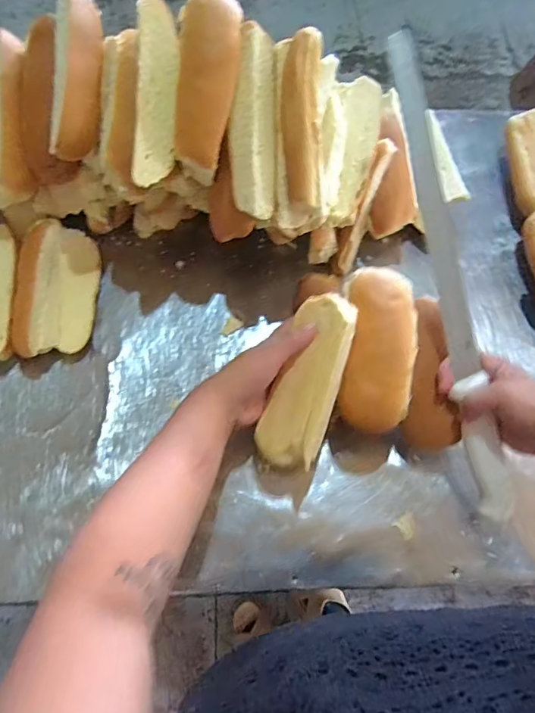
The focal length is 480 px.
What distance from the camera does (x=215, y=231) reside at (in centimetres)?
50.9

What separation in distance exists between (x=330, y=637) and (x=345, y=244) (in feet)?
1.384

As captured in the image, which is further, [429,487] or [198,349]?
[198,349]

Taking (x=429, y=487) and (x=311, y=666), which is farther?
(x=429, y=487)

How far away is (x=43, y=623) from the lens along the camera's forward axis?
0.866ft

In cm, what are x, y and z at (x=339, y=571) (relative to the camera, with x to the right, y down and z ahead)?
(6.8, 20.4, 45.2)

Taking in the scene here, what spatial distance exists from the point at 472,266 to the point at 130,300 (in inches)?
16.32

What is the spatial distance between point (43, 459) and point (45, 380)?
0.088 meters

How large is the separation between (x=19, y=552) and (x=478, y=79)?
2191 millimetres

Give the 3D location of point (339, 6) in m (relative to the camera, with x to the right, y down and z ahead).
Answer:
(0.314, -1.537, 2.086)

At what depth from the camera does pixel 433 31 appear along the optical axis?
75.43 inches

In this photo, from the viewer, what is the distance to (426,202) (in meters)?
0.418

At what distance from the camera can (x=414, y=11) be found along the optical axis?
1.919m

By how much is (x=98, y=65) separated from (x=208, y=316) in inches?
10.54

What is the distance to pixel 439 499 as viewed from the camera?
0.481 metres

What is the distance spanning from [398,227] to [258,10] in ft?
7.162

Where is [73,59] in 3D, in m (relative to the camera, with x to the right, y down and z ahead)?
(-0.178, -0.272, 0.435)

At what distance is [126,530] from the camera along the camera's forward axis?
315 millimetres

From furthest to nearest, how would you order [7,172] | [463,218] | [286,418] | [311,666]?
[463,218]
[7,172]
[286,418]
[311,666]

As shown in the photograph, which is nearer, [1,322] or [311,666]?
[311,666]

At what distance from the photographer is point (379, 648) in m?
0.232

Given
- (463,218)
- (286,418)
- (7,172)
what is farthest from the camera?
(463,218)

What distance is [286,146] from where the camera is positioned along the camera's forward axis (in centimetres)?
43.6
